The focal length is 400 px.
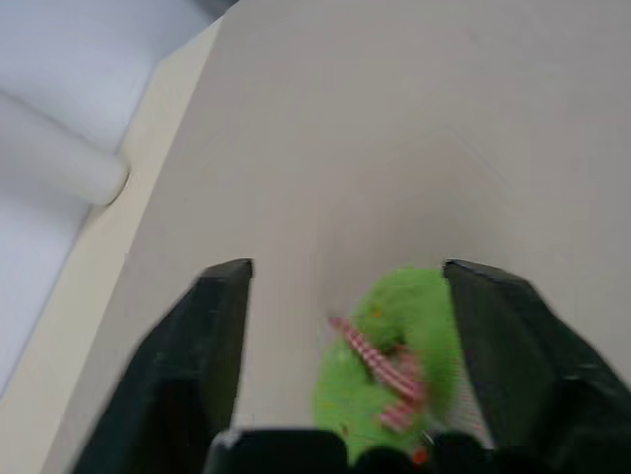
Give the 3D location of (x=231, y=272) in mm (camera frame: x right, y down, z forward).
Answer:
(-18, 8, 83)

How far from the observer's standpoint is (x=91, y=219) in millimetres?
618

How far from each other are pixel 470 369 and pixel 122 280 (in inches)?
16.50

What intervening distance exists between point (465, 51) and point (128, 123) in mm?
655

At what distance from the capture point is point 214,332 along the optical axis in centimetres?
6.6

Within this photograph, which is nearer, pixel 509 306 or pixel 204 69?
pixel 509 306

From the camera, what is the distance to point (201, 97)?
523mm

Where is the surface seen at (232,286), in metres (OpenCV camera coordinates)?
(-0.016, 0.010, 0.079)

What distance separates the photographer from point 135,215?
19.46 inches

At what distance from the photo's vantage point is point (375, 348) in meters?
0.166

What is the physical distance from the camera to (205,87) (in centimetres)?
53.2

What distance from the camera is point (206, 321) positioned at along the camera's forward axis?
68 mm

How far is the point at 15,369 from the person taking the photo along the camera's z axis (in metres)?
0.537

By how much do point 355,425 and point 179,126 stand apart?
1.590ft

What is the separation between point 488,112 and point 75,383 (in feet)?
1.423

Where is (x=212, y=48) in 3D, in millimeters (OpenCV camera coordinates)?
(-154, -282, 592)

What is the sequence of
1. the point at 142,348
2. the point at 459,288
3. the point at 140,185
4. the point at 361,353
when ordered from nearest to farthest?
the point at 142,348 < the point at 459,288 < the point at 361,353 < the point at 140,185

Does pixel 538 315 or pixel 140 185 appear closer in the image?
pixel 538 315

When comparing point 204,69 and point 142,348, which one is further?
point 204,69

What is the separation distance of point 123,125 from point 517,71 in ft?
2.086

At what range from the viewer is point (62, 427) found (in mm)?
371

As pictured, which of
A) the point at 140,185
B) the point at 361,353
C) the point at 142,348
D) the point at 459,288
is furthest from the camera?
the point at 140,185

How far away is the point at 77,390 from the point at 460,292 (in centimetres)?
41.6
